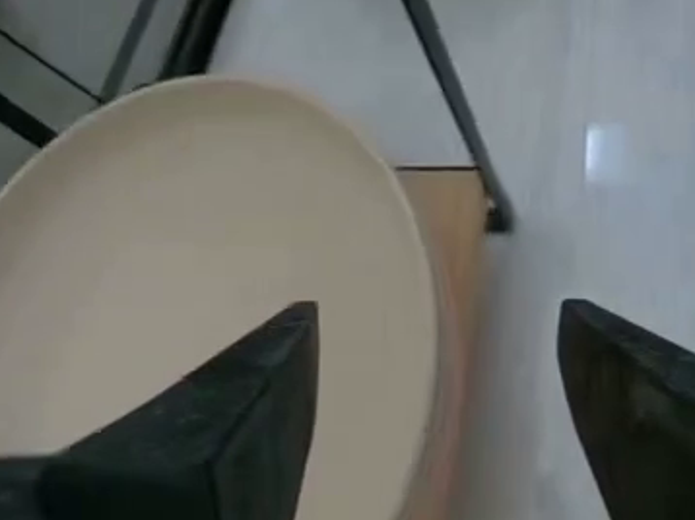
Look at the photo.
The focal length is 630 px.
> how much further does the gripper need to advance to be level with the top plate at x=165, y=280
Answer in inches.
5.3
> so is the top plate at x=165, y=280 left of the tool tip or what
yes
